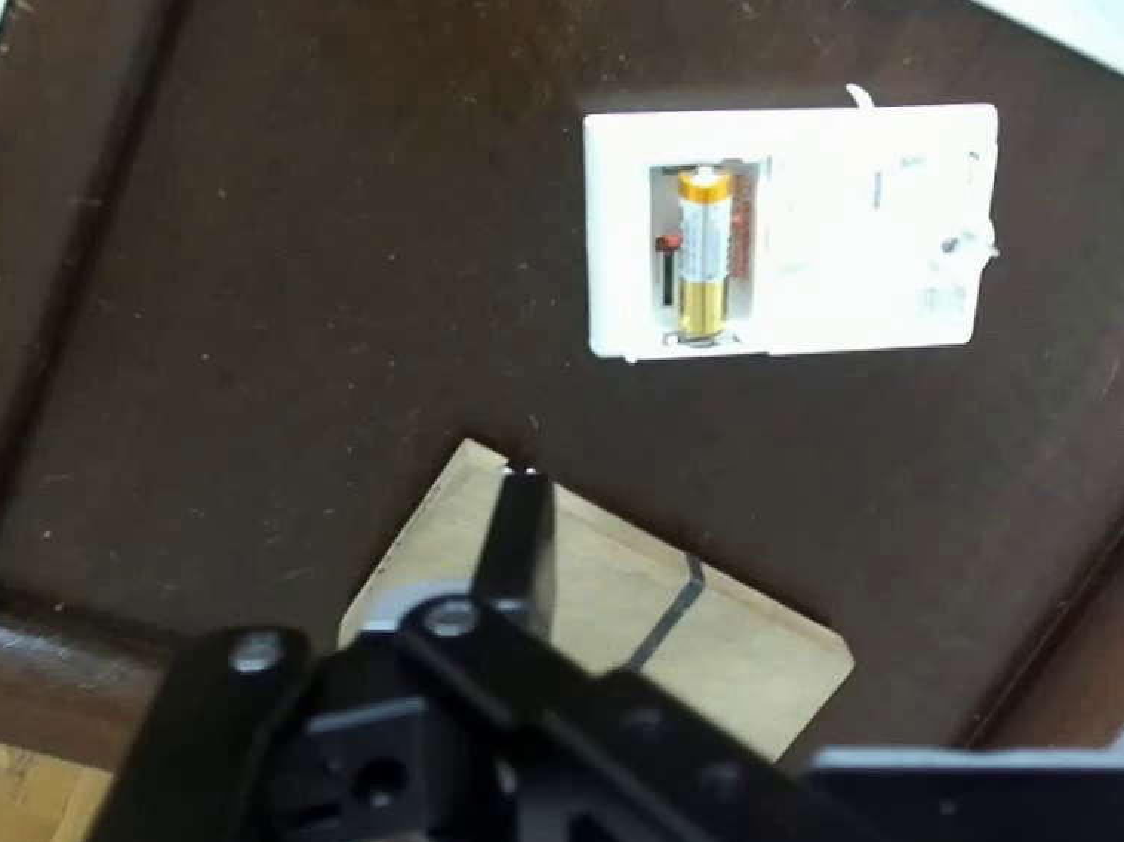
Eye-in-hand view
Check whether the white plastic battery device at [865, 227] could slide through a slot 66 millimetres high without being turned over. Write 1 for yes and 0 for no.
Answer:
1
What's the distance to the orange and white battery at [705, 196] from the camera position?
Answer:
297 millimetres.
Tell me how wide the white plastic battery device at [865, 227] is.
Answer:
72 millimetres.
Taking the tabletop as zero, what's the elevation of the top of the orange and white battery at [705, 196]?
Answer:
45 millimetres.
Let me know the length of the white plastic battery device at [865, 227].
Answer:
130 millimetres.
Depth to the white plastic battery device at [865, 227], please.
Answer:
331 millimetres.
